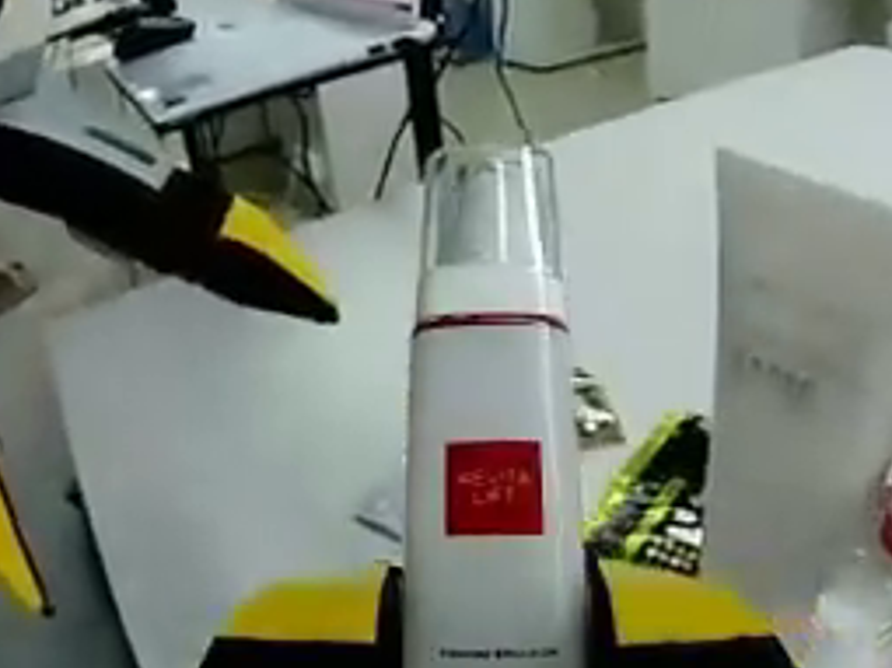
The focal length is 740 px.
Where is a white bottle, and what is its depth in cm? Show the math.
Pixel: (494, 494)
Edge pixels: (411, 484), (578, 484)
Size in the image = 578 − 411 = 167 px
True size ≈ 2.7 cm
Distance from the camera = focal length × true size ÷ size in the image = 740 × 2.7 ÷ 167 = 12.0 cm
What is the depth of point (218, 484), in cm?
33.6
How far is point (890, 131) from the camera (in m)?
0.704
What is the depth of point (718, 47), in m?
2.759
